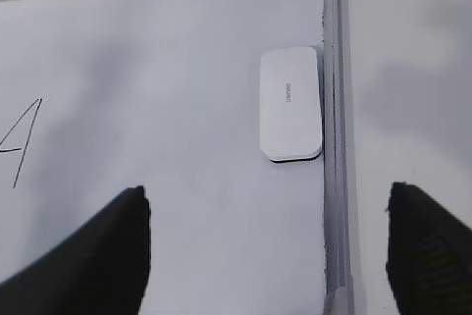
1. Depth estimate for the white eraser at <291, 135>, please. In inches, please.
18.4 in
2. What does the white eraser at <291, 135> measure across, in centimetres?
6.0 cm
